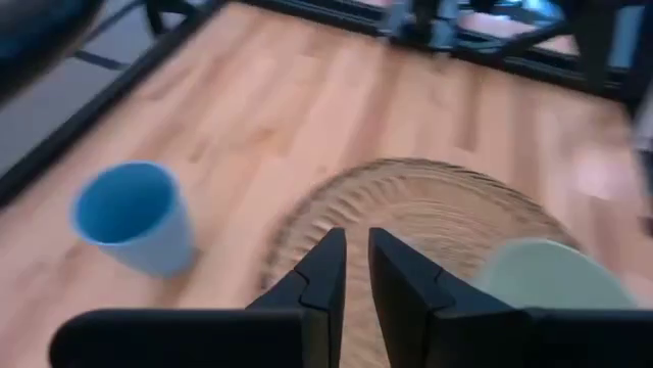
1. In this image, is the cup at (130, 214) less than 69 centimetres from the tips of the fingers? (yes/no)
Yes
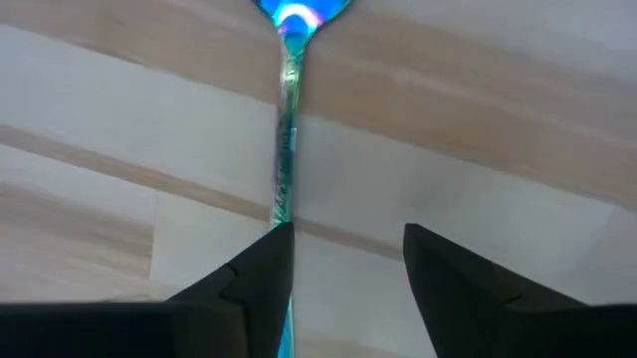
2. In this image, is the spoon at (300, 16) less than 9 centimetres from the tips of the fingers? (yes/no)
Yes
